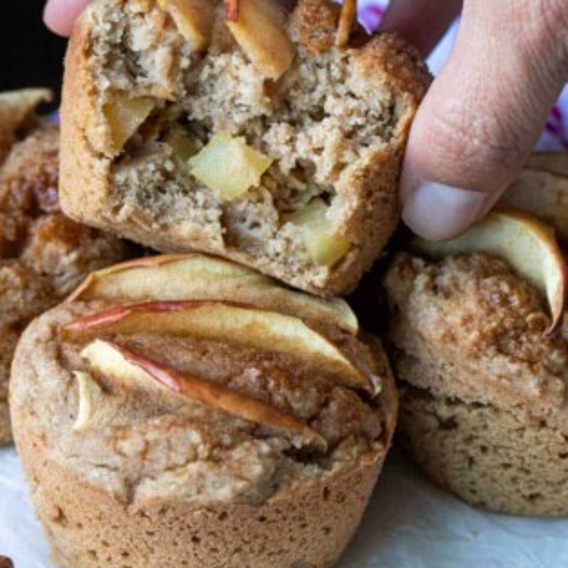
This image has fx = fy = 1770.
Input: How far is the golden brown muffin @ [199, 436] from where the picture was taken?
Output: 31.6 centimeters
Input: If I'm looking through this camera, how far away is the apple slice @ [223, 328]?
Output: 33.2 centimeters
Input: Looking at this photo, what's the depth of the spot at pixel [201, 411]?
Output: 32.0 centimeters
